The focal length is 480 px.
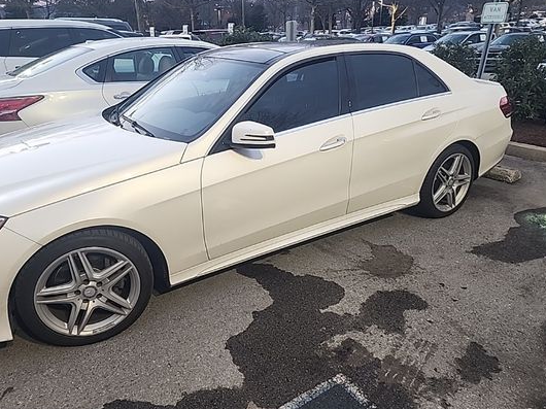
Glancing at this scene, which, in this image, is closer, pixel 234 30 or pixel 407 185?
pixel 407 185

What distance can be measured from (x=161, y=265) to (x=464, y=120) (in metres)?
2.83

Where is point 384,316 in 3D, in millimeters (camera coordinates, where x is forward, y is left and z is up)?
(2930, -680, -683)

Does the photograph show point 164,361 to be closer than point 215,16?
Yes

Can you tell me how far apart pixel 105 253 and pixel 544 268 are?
9.96ft

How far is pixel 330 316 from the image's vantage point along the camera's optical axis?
292 centimetres

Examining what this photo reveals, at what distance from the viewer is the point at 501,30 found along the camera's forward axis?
26.1 metres

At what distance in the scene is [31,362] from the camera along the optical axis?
98.8 inches

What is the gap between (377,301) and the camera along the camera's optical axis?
3092mm

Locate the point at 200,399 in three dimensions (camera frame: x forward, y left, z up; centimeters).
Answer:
(229, 35, -93)

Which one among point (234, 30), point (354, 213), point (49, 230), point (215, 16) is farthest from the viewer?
point (215, 16)

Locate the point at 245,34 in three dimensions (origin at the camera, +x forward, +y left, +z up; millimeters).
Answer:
(14640, 840, 5214)

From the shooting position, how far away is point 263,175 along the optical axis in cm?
298

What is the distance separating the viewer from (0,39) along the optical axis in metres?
6.80

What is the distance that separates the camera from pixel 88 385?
7.75 feet

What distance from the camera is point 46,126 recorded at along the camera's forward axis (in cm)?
357

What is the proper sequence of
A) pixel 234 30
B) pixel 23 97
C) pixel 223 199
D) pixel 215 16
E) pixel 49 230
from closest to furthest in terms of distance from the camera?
pixel 49 230 → pixel 223 199 → pixel 23 97 → pixel 234 30 → pixel 215 16

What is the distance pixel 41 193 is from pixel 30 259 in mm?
331

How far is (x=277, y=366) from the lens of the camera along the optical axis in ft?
8.21

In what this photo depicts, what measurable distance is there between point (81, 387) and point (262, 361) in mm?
912

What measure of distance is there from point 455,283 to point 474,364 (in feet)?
2.79

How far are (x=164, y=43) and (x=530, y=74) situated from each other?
5147mm

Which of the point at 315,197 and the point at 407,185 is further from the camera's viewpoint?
the point at 407,185
